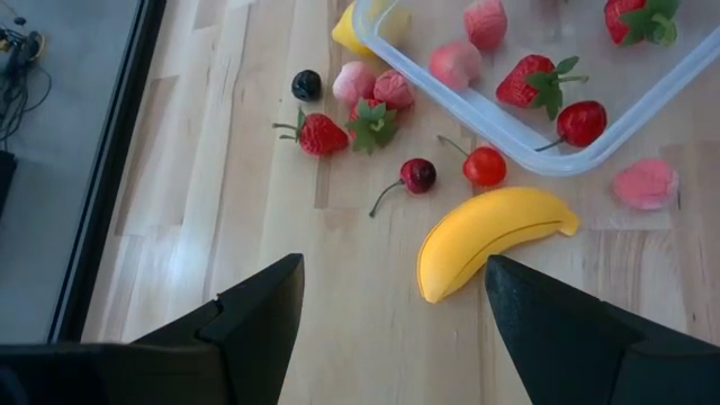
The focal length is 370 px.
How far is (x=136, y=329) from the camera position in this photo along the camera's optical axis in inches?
12.20

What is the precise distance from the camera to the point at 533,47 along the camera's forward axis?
24.7cm

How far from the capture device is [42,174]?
2.075m

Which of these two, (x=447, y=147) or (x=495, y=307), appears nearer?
(x=495, y=307)

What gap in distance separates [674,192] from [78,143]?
2.588m

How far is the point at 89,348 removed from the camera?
36 millimetres

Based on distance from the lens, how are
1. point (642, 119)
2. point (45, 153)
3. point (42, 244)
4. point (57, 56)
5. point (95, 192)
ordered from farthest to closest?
point (57, 56) > point (45, 153) > point (42, 244) > point (95, 192) > point (642, 119)

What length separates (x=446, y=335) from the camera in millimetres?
219

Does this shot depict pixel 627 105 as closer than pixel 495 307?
No

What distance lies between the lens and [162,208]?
1.104ft

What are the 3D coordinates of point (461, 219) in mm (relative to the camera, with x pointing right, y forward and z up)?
(55, 204, -8)

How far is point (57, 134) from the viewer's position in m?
2.134

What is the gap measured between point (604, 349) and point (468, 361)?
0.543 feet

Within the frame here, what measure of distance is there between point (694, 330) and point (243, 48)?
1.295 feet

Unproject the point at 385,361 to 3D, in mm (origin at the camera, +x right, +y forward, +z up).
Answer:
(14, 228, -98)

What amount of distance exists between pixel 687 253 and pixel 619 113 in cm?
8.7

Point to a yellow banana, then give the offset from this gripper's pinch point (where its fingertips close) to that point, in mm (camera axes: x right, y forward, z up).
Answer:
[495, 237], offset (61, 86, 2)

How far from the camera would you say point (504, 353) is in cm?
20.5
